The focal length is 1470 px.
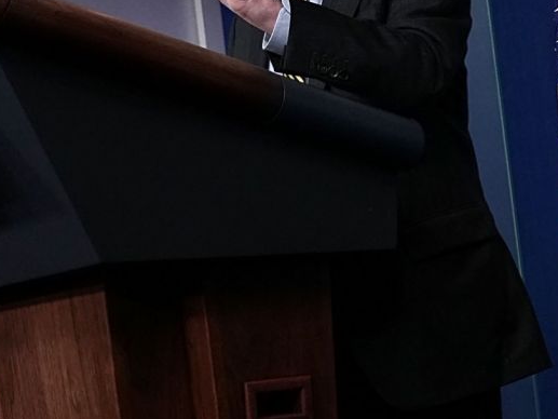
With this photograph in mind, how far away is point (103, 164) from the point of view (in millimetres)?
1140

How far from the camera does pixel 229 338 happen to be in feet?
4.20

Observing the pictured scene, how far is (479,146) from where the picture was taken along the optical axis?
4788 mm

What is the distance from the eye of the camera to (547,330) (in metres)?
4.70

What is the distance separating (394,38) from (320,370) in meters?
0.33

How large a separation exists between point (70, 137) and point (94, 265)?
0.32 feet

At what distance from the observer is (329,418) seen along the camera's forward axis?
4.49 ft

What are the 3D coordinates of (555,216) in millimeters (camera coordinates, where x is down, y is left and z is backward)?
(20, -848, -4641)

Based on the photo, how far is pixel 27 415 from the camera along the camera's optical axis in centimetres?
130

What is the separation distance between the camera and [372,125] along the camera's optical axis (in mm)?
1376

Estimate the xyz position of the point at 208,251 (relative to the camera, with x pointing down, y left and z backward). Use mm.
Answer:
(34, 59, -1218)

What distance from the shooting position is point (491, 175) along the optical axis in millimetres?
4725

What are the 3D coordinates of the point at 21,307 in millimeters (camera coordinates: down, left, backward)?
(87, 230, -1300)

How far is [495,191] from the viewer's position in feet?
15.5
